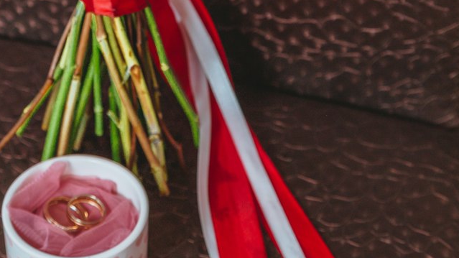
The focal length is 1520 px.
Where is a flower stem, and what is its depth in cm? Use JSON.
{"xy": [64, 83], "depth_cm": 100.3}
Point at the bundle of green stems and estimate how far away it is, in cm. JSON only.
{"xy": [108, 90], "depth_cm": 105.7}
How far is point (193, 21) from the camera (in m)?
1.017
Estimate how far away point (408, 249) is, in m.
0.964
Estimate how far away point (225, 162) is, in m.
1.008
